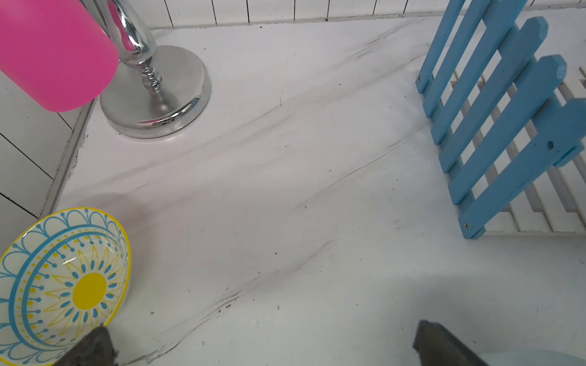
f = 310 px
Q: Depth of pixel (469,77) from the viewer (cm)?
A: 30.6 centimeters.
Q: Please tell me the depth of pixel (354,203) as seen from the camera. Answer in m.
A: 0.339 meters.
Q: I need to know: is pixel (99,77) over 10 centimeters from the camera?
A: Yep.
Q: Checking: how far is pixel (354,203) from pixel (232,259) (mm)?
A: 139 millimeters.
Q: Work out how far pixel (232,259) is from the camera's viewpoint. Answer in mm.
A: 304 millimeters.
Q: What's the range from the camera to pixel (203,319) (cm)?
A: 27.8 centimeters.
